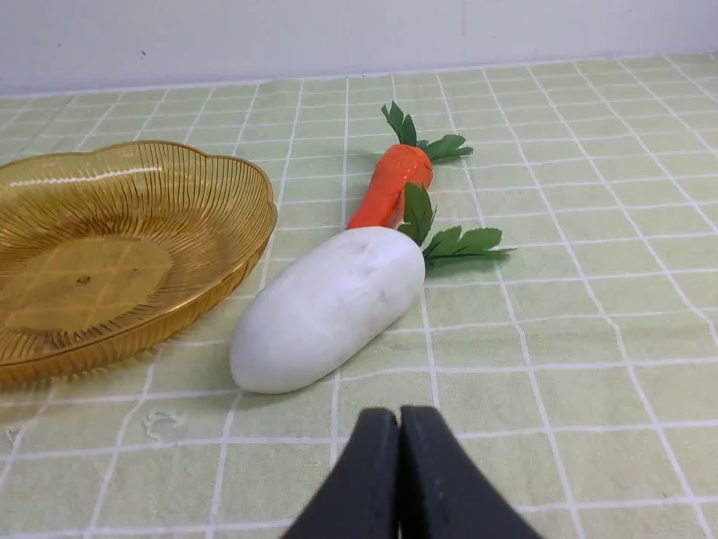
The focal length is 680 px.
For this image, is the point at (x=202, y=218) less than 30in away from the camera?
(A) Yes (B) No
(A)
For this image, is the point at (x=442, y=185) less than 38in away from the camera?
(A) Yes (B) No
(A)
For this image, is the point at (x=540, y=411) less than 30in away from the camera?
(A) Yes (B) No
(A)
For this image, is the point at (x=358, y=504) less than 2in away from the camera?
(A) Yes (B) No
(B)
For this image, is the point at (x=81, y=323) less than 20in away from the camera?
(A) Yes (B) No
(A)
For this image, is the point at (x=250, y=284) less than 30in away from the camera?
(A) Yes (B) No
(A)
